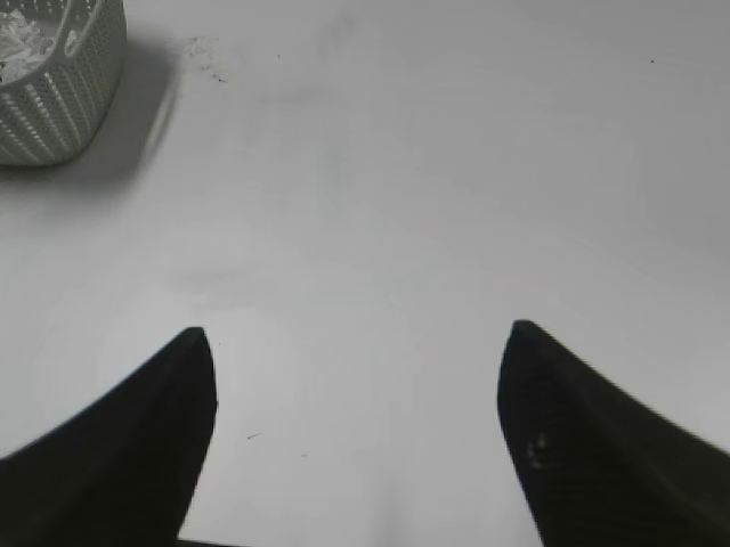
How much distance separates the camera from the basket near column 58, row 79? Reply in plain English. From where the picture was taken, the basket near column 58, row 79 is about 30.9 cm away.
How far off is the basket near column 58, row 79 from pixel column 562, row 33? Reply in plain English. The basket near column 58, row 79 lies at a distance from pixel column 562, row 33 of about 35.1 cm.
So how far away from us is pixel column 562, row 33 in this picture? Reply in plain English. From the lens, pixel column 562, row 33 is about 43.4 cm away.
From where the camera sits, does pixel column 542, row 380 lie nearer than pixel column 696, row 215? Yes or no? Yes
If I'm looking through this camera, how far away is pixel column 55, row 318? Reply in plain English. From the viewpoint of this photo, pixel column 55, row 318 is 32.6 cm away.
Give an estimate of the distance between pixel column 288, row 192 and pixel column 235, row 301. Reply in plain English. Measured point to point, pixel column 288, row 192 and pixel column 235, row 301 are 8.1 cm apart.
What distance is pixel column 134, row 76 from the camera at? Reply in plain English. Relative to the camera, pixel column 134, row 76 sits at a depth of 40.4 cm.
